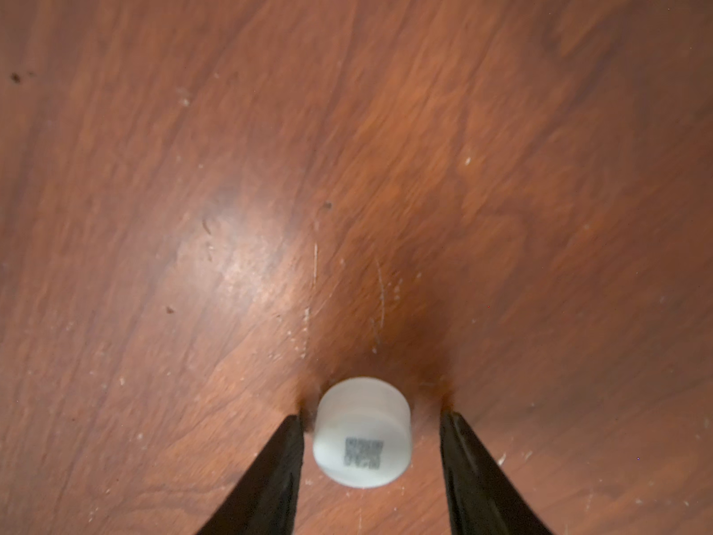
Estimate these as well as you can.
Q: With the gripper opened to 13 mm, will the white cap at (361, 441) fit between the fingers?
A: Nope.
